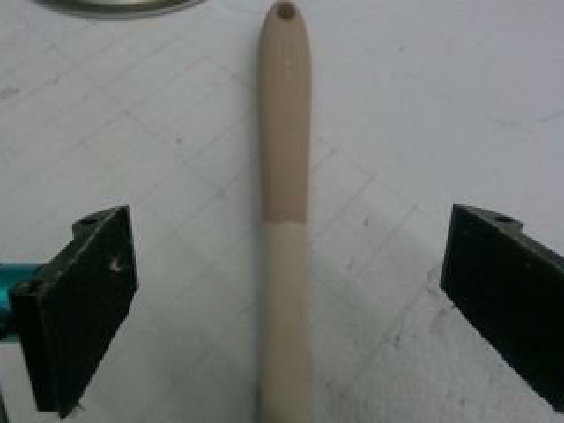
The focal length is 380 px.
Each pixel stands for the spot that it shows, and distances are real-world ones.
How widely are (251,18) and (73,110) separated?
0.100 m

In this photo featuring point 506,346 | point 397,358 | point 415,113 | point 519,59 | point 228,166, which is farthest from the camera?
point 519,59

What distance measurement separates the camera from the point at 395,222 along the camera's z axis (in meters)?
0.149

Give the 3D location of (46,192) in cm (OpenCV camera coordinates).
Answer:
(-9.2, -0.7, 14.1)

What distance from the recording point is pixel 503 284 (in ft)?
0.265

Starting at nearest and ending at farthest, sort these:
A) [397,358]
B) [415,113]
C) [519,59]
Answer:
[397,358] < [415,113] < [519,59]

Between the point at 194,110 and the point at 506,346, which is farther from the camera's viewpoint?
the point at 194,110

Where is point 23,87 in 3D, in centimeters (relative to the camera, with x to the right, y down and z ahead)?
(-11.7, -5.7, 16.3)

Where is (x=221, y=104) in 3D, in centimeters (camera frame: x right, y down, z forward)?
(-2.7, -4.7, 16.8)

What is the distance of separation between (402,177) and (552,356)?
0.320ft

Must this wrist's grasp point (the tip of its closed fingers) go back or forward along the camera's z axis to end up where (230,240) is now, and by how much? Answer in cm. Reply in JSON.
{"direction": "forward", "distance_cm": 2.6}

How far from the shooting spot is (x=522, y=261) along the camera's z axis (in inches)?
2.99

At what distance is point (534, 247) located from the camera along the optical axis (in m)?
0.076

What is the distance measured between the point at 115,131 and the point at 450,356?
151 mm

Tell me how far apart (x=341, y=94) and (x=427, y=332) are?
0.348 ft

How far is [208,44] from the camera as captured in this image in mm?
185

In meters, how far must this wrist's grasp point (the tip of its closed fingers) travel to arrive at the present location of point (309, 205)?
0.039

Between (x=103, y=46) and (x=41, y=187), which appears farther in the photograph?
(x=103, y=46)

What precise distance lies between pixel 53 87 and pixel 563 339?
0.195 meters

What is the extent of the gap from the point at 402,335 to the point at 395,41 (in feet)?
0.470

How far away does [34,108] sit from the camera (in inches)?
6.23

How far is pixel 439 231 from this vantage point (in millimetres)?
149

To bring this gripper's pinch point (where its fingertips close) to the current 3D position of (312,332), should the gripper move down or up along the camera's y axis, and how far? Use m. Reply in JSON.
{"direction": "down", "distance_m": 0.033}

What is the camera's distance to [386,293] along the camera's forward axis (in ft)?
0.446

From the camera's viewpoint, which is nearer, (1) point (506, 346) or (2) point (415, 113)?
(1) point (506, 346)

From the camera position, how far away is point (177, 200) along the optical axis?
0.145 metres

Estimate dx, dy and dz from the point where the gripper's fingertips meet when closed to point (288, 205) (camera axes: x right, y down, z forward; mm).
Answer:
(3, -9, 29)
